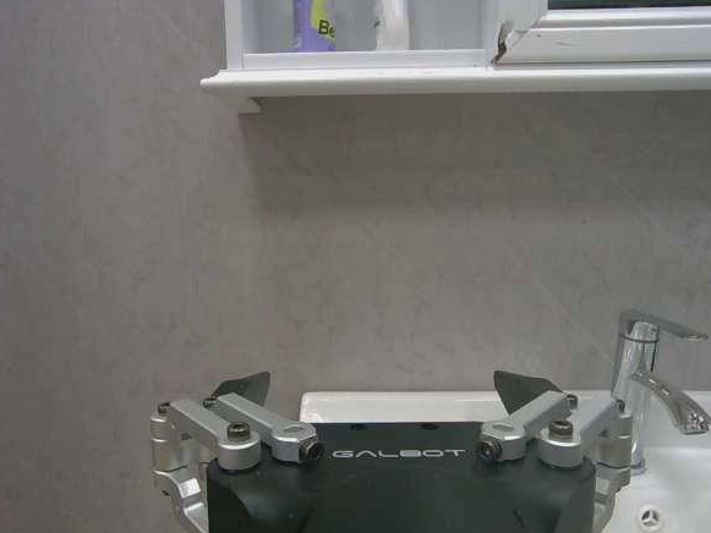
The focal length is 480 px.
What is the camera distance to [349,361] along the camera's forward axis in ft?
2.12

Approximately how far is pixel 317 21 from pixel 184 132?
0.755 feet

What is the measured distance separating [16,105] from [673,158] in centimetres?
83.8

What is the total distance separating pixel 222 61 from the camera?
0.61m

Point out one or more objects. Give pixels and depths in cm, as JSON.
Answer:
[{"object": "white bottle", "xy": [387, 5], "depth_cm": 53.7}, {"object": "purple bottle", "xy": [312, 5], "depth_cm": 50.1}, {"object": "cabinet", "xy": [370, 77], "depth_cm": 47.5}, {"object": "chrome tap", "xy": [650, 363], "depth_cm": 54.0}]

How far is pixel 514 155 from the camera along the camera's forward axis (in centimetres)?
59.9

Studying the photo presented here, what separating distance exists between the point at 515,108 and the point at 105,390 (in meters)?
0.66

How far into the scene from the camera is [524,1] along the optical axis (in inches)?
18.56

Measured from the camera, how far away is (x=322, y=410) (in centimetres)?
63.2

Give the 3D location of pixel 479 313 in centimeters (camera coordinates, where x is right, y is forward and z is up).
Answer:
(16.1, 62.9, -6.1)

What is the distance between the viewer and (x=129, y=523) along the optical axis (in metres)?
0.70

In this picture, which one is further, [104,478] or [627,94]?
[104,478]

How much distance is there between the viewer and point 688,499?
53.3 cm

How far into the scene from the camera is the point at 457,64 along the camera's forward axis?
48.7 cm

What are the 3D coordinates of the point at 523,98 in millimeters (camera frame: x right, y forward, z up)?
(205, 589, 206)

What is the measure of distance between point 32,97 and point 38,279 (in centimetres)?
23.9
